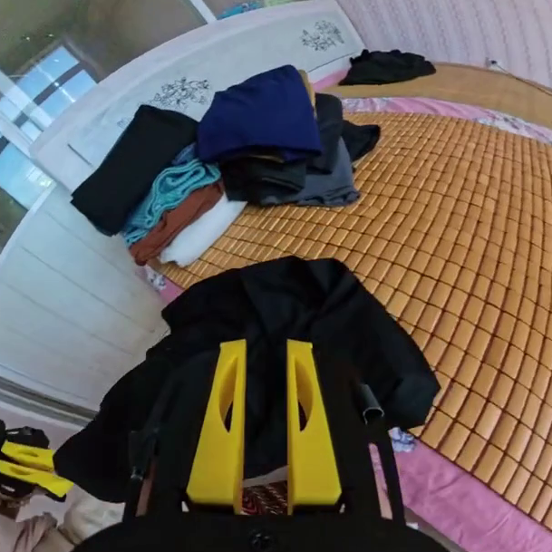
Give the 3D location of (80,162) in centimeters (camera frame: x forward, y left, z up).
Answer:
(71.1, 65.7, 44.1)

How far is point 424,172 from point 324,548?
0.61 m

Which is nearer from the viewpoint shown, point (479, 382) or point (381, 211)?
point (479, 382)

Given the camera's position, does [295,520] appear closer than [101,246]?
Yes

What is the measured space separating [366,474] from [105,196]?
2.046ft

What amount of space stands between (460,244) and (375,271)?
0.489 feet

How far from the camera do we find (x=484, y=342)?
0.24 metres

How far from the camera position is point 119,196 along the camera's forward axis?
47.3 cm

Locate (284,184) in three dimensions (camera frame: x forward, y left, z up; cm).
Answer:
(50.5, -1.7, 18.3)

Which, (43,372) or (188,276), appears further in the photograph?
(43,372)

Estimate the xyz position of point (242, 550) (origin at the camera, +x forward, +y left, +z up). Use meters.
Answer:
(0.030, 0.006, -0.052)

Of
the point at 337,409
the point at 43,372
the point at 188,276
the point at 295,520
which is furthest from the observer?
the point at 43,372

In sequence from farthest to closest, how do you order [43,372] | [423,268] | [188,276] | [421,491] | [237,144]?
[43,372]
[188,276]
[237,144]
[423,268]
[421,491]

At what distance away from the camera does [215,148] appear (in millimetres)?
455

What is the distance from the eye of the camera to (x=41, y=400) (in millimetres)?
759

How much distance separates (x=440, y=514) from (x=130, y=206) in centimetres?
69.0

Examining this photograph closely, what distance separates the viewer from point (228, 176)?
1.754 feet

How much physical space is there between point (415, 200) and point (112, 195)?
59.7cm

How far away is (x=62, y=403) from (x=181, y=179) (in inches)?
47.13

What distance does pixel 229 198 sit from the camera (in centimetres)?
58.1

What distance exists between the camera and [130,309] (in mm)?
1055

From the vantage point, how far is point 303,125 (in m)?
0.46

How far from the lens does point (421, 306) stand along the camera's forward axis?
31.0 centimetres
